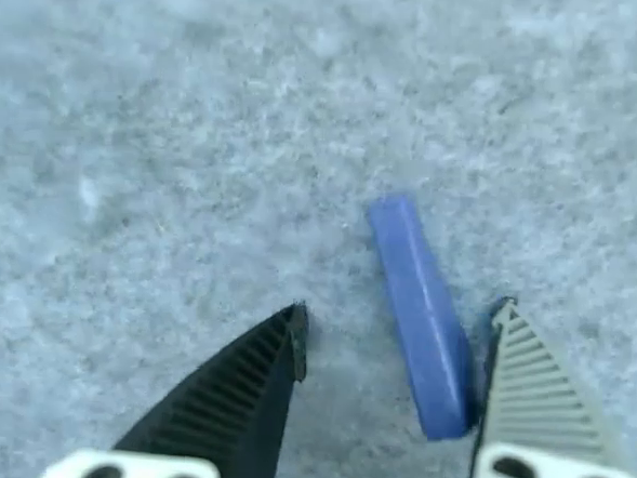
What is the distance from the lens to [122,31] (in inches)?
3.43

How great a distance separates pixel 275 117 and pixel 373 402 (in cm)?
7.8

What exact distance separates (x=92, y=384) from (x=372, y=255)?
0.080 m

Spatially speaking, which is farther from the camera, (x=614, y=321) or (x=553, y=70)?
(x=614, y=321)

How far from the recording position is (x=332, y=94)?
3.61 inches

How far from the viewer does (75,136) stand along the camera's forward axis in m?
0.096

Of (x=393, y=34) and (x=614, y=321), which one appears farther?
(x=614, y=321)

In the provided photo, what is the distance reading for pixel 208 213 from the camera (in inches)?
4.07

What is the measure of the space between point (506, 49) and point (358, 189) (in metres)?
0.037

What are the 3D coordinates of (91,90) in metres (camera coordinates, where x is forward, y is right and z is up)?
(0.092, -0.042, 0.027)

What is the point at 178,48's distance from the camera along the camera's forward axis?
8.8 cm

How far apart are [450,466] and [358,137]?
100 millimetres

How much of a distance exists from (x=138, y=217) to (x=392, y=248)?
2.12 inches

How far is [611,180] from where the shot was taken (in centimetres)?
9.8

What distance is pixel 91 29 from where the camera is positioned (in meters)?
0.087

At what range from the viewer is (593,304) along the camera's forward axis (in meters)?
0.112

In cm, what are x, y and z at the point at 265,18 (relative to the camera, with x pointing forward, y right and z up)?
(8.6, -0.9, 3.8)

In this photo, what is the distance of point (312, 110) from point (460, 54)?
0.028 m

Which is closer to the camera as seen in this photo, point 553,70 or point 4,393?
point 553,70

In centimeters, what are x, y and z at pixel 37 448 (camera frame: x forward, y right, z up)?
(13.8, -8.0, -5.9)

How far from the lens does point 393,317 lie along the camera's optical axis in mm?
115
